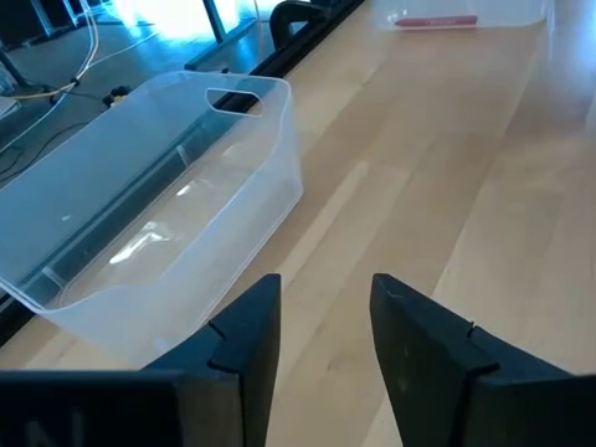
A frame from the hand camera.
1. What's the depth to the spot at (340, 204)? Answer in a sentence.
The distance between the camera and the spot at (340, 204) comes out to 29.5 centimetres.
2. What is the range offset of the spot at (227, 299) behind the spot at (149, 345)? Answer in a sentence.
The distance from the camera to the spot at (227, 299) exceeds that to the spot at (149, 345) by 3.6 centimetres.
3. farther from camera: the spot at (507, 135) or the spot at (395, 338)? Answer in a sentence.
Between the spot at (507, 135) and the spot at (395, 338), the more distant from the lens is the spot at (507, 135).
4. How far from the camera would you say the spot at (41, 235) is? Answer in a sentence.
The range from the camera to the spot at (41, 235) is 28.2 centimetres.
5. What's the z-distance of the spot at (32, 356) from the camera? Answer in a sentence.
The spot at (32, 356) lies at roughly 25.9 centimetres from the camera.
